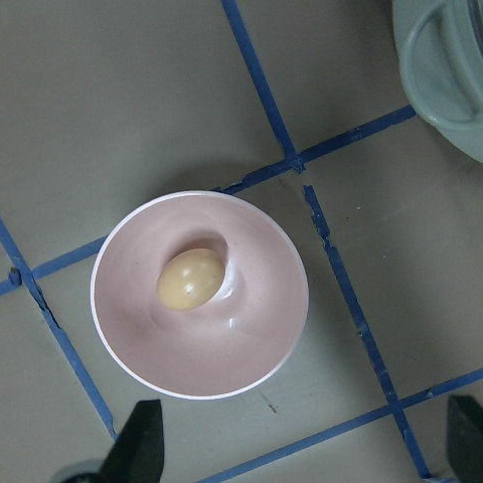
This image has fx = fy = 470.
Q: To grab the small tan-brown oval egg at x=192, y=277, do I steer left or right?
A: left
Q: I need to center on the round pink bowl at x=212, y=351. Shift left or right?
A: left
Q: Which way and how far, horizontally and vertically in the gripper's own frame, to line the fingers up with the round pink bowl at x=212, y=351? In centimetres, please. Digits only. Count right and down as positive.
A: -5.7, 5.5
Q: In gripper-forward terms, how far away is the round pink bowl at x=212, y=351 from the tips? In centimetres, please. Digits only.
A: 21.4
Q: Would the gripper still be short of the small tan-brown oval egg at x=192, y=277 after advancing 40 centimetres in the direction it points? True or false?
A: false
